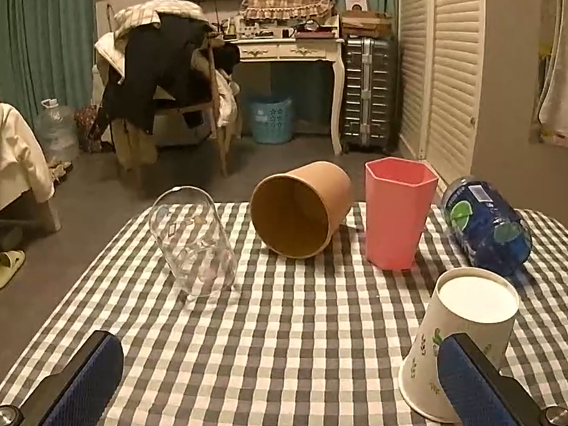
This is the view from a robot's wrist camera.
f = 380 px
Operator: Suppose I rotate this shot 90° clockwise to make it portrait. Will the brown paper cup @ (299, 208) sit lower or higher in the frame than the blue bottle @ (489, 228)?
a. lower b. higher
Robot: b
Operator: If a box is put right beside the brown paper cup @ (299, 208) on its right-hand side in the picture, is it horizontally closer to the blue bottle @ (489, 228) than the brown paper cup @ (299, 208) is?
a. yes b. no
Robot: a
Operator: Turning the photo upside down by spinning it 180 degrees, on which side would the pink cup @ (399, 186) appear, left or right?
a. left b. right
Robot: a
